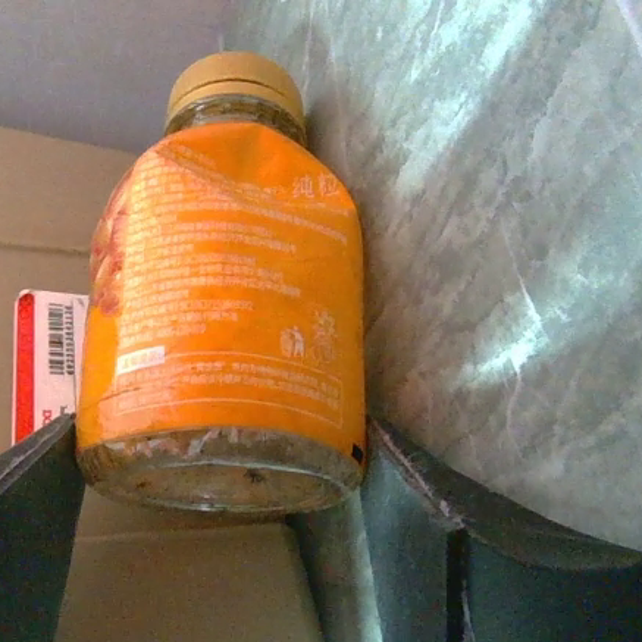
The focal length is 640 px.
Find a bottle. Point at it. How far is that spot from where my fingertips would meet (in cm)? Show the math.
Where the fingertips would meet: at (227, 430), depth ≈ 14.9 cm
Bottle: at (221, 410), depth ≈ 11.8 cm
Forward = object depth − fingertip depth = 11.8 − 14.9 = -3.1 cm
Right of the fingertips ≈ 0.0 cm
Down from the fingertips ≈ -0.7 cm
Straight-line distance = √(forward² + right² + down²) = √((-3.1)² + 0.0² + (-0.7)²) = 3.2 cm
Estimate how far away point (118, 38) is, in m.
0.26
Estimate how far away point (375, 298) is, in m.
0.16
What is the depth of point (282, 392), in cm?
12.2
